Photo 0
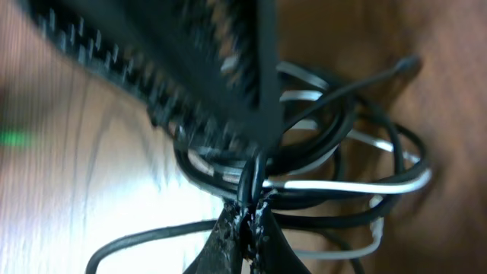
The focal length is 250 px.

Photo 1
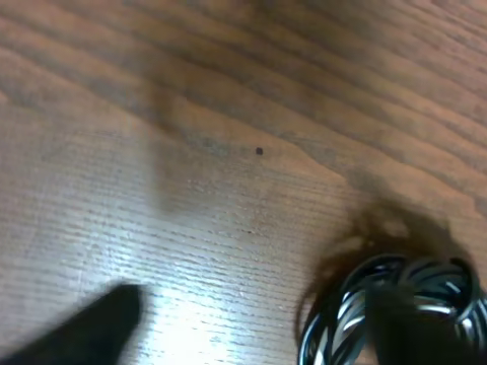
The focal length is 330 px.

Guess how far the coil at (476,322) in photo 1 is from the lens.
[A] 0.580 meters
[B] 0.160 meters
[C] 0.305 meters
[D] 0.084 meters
B
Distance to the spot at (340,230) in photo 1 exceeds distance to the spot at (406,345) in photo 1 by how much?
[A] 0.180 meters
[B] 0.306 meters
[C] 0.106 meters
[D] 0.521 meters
C
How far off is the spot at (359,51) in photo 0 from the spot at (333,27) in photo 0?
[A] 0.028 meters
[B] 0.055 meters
A
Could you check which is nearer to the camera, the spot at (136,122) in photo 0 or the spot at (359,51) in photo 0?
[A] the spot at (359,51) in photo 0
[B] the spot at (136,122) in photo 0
A
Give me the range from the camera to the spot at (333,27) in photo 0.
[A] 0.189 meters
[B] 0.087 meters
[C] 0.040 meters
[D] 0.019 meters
A
